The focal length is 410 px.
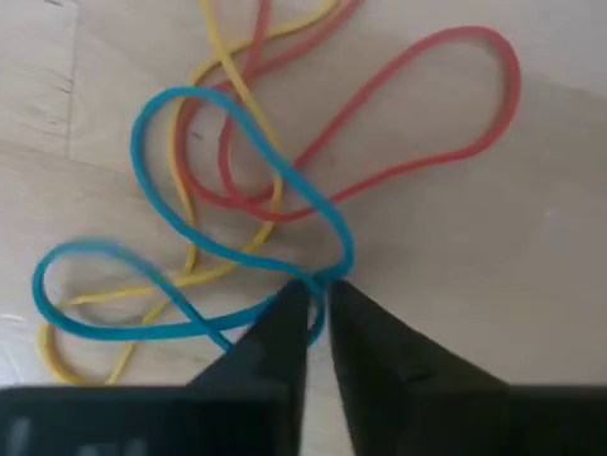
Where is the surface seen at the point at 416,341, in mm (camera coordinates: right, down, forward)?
(19, 19, 69)

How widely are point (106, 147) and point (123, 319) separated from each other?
0.047 m

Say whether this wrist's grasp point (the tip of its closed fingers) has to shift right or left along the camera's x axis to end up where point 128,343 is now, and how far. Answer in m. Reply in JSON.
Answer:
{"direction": "left", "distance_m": 0.054}

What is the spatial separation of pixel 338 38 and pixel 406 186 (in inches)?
1.40

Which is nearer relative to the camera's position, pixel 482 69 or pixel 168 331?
pixel 482 69

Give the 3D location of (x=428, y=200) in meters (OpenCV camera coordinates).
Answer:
(0.029, -0.006, 0.096)

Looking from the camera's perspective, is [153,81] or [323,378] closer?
[153,81]

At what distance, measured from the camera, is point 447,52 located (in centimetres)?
8.6

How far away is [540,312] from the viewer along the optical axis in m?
0.105

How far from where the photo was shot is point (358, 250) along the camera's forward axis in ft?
0.331

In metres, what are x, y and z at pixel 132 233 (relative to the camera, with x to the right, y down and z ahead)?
(-0.043, 0.001, 0.101)

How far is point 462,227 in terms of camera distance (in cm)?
9.8

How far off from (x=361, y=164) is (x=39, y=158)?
0.076 metres

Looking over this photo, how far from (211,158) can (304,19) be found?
0.036m

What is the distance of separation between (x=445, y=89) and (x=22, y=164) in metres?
0.100

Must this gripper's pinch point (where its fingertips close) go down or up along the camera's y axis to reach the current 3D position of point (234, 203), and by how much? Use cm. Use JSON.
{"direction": "up", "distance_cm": 2.4}

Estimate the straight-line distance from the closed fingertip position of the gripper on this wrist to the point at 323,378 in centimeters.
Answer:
2.3

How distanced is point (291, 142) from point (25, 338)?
94mm

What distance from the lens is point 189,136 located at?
0.304ft

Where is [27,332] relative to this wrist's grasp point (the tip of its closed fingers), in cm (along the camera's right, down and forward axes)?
(-8.4, 1.1, 0.2)

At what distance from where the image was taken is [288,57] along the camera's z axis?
8.6cm

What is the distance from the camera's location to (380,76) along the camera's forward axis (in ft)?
0.284

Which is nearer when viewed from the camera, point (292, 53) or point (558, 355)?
point (292, 53)

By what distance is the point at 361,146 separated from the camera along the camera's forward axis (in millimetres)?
92

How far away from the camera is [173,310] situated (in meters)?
0.108
